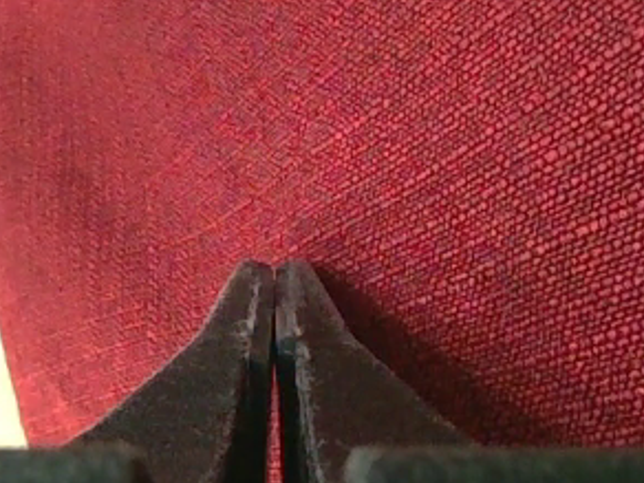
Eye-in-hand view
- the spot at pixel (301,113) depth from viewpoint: 14.3 cm
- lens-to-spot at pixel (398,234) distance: 12.9 cm
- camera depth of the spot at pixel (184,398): 9.1 cm
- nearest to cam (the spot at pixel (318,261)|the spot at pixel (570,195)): The spot at pixel (570,195)
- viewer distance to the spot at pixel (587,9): 9.7 cm
